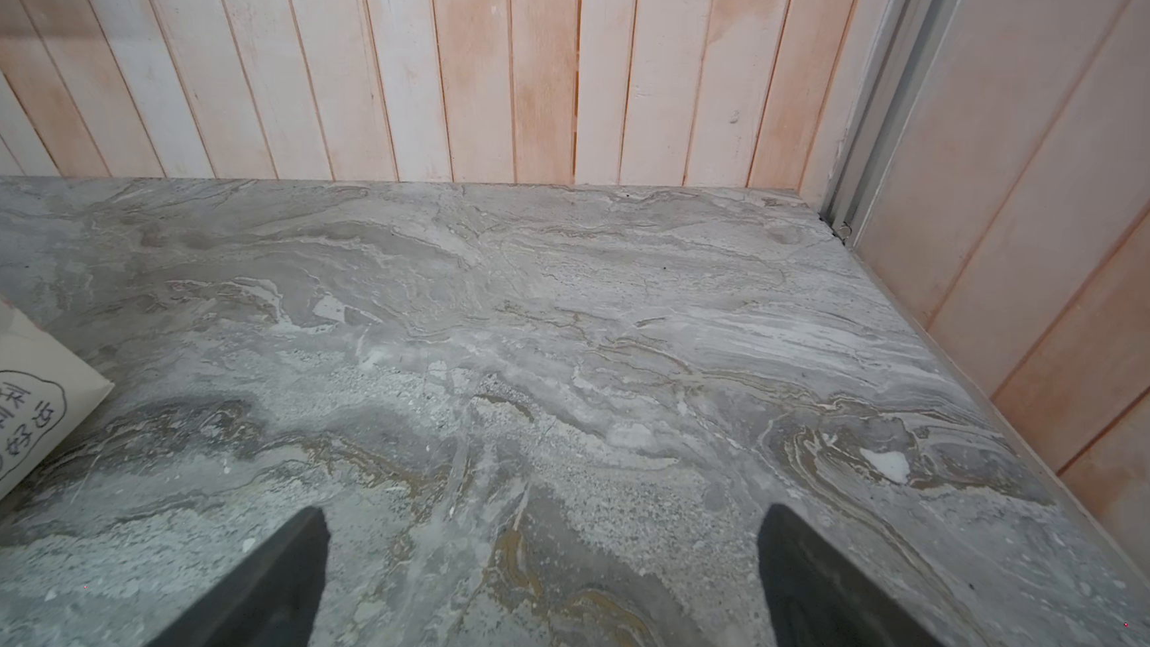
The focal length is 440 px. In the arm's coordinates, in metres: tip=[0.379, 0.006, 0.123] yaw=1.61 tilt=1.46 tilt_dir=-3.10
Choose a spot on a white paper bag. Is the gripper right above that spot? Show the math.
White paper bag: at (17, 390)
Where the gripper would land: below the picture
Error right in the picture: about -0.261 m
Error up in the picture: about 0.098 m
Picture right, in the arm's axes = (cos(yaw), sin(yaw)) = (cos(1.61), sin(1.61)) = (-0.039, 0.999)
Picture up, in the arm's axes = (-sin(yaw), cos(yaw)) = (-0.999, -0.039)
Move = error right * picture right + error up * picture up = -0.261 * (-0.039, 0.999) + 0.098 * (-0.999, -0.039) = (-0.088, -0.265) m
Target = tip + move = (0.379, 0.006) + (-0.088, -0.265) = (0.291, -0.259) m
Distance to move = sqrt((-0.088)^2 + (-0.265)^2) = 0.279 m
Lined up (within 0.02 m)? 0.279 >= 0.02, so no
